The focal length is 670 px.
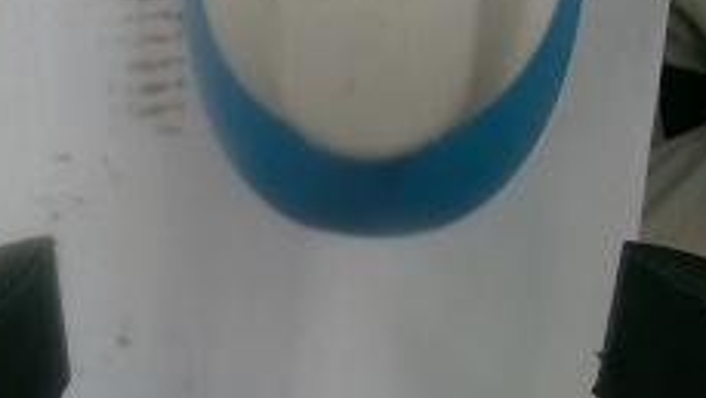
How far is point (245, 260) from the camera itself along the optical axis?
0.341 metres

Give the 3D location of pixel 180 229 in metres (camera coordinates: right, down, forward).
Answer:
(-0.090, 0.016, 0.339)

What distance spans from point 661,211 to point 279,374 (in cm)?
29.0

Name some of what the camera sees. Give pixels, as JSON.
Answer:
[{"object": "cap", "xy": [380, 20]}]

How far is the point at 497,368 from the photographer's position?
0.347 metres

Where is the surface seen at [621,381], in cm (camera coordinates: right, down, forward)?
(3.7, 2.6, 9.8)

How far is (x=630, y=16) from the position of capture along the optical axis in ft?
1.069

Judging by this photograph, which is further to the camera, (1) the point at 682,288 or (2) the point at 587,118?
(2) the point at 587,118

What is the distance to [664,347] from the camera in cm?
8.9

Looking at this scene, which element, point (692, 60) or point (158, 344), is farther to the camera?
point (692, 60)

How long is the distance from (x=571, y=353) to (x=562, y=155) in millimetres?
99

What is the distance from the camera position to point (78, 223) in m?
0.340

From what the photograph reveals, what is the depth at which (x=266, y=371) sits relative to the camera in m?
0.348

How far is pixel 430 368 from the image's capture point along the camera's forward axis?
347 millimetres

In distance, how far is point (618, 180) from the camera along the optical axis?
0.335m

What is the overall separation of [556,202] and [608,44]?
75 mm

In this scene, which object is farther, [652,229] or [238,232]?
[652,229]
